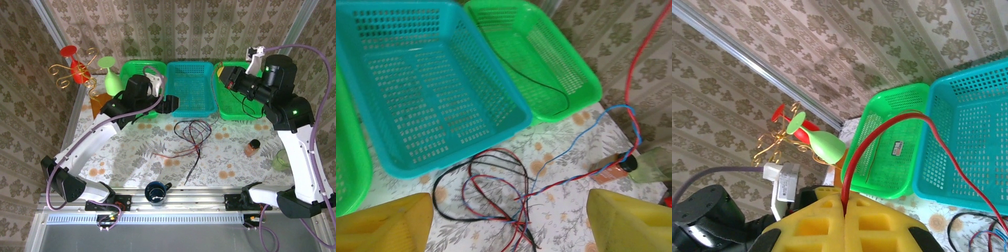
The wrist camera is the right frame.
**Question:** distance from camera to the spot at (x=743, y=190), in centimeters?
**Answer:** 75.5

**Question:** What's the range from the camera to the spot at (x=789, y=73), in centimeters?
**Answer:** 85.7

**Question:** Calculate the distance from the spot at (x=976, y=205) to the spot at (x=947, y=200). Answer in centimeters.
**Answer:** 5.2

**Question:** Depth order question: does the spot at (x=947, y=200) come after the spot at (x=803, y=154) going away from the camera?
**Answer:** no

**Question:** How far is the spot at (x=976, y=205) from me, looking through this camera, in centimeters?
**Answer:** 36.9

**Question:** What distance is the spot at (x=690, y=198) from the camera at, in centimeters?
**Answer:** 26.6

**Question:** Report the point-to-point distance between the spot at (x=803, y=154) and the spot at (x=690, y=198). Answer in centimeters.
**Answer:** 67.8

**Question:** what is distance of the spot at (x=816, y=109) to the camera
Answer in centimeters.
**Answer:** 99.1

